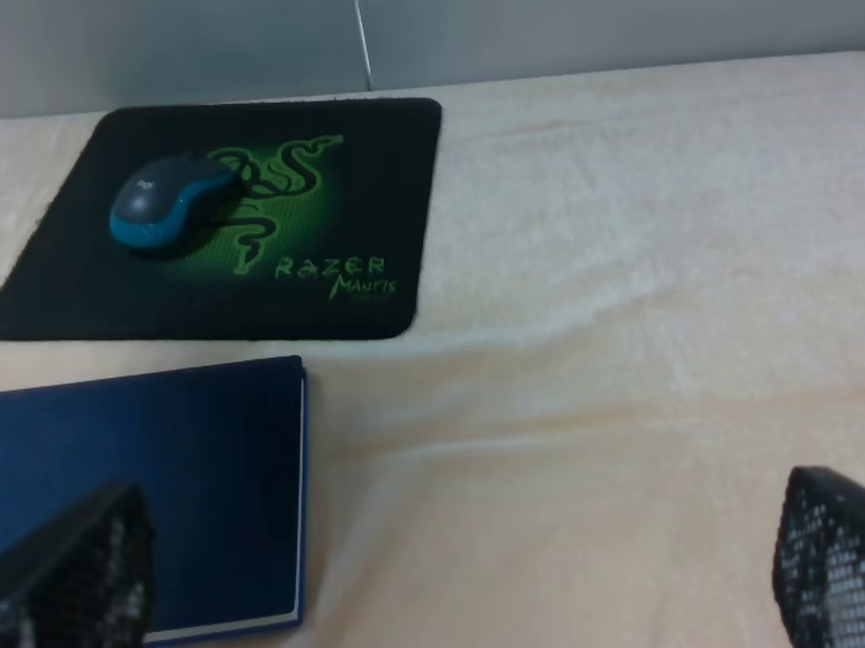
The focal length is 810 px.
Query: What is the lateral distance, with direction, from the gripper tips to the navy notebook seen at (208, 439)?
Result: 12.0 centimeters to the left to line up with the navy notebook seen at (208, 439).
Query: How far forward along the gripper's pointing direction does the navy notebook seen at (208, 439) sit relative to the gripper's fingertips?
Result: 27.8 centimeters along the approach axis.
